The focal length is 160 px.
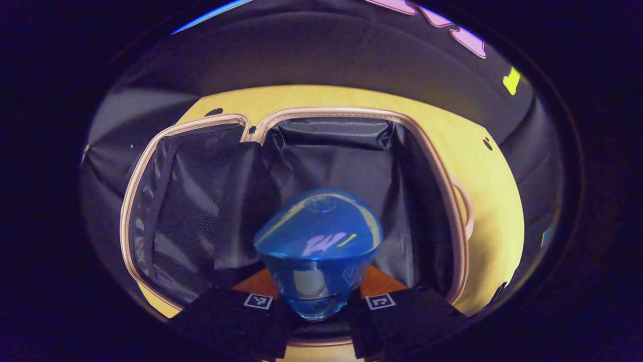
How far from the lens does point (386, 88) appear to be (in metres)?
0.335

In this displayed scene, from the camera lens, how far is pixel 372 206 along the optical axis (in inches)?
8.33

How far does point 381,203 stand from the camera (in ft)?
0.702

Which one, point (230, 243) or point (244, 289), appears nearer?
point (244, 289)

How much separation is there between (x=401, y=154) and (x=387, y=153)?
2.6cm

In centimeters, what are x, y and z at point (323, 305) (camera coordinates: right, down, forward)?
(0.1, 8.0, 6.8)

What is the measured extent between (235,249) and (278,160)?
156 millimetres

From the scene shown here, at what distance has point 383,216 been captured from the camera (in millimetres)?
205

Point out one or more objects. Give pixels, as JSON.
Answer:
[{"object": "suitcase", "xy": [151, 166]}, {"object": "blue bottle", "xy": [318, 241]}]

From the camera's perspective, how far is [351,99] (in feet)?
1.108

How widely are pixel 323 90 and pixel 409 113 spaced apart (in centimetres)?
23.4

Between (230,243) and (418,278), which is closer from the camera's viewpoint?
(230,243)

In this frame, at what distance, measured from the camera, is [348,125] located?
9.01 inches

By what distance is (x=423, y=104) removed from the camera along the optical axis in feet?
1.194

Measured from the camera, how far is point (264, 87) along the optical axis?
357 millimetres

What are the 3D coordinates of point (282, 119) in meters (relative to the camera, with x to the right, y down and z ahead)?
(-0.056, -0.109, 0.216)

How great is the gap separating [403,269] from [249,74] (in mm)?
549

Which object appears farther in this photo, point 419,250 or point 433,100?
point 433,100
